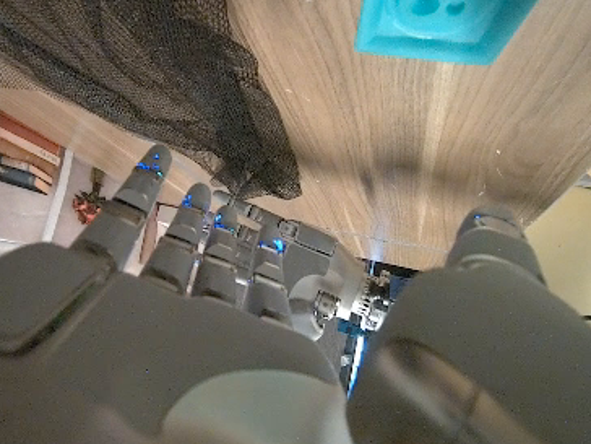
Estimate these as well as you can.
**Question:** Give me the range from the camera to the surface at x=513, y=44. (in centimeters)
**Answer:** 21.8

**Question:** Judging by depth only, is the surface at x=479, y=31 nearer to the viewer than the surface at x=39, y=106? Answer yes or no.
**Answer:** yes

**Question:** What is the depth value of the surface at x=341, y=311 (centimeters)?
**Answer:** 38.5

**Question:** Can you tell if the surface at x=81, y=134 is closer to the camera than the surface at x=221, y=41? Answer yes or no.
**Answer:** no

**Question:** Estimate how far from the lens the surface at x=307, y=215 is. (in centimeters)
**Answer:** 65.5

